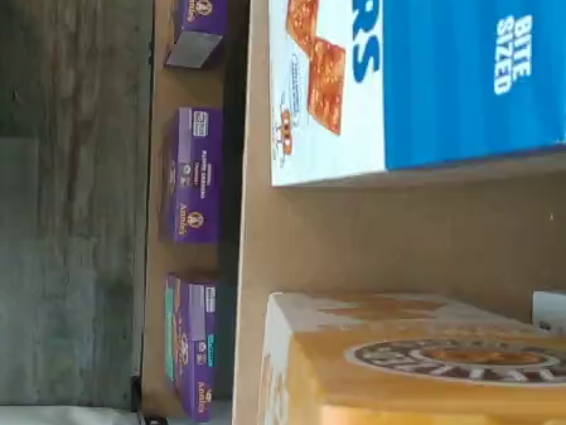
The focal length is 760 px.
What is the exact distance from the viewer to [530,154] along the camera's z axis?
13.7 cm

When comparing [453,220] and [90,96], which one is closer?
[453,220]

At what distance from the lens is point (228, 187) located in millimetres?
362

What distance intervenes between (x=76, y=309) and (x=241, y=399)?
0.736 meters

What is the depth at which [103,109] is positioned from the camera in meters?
1.020

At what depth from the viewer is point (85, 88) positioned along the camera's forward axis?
101.5 centimetres

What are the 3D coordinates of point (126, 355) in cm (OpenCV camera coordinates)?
(-20.9, 19.1, 102.0)

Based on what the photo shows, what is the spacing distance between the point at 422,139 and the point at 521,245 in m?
0.199

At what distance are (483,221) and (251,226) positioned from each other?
109mm

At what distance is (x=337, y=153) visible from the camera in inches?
9.24

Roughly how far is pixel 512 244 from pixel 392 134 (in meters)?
0.183

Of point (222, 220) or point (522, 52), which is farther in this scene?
point (222, 220)

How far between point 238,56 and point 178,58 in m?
0.577

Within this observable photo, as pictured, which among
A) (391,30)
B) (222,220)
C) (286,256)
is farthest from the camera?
(222,220)

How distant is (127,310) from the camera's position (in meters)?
1.022

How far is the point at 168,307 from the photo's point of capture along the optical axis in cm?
92.0

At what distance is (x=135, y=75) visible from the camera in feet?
3.384

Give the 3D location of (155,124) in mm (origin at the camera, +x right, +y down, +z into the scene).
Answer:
(-162, -112, 972)

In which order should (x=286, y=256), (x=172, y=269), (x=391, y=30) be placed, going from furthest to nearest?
(x=172, y=269)
(x=286, y=256)
(x=391, y=30)

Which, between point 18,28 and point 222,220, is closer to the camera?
point 222,220

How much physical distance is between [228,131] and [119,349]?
71.0 centimetres

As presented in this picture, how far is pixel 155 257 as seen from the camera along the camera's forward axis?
966 millimetres

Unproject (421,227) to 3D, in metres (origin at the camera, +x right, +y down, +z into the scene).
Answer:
(0.063, 0.007, 0.342)
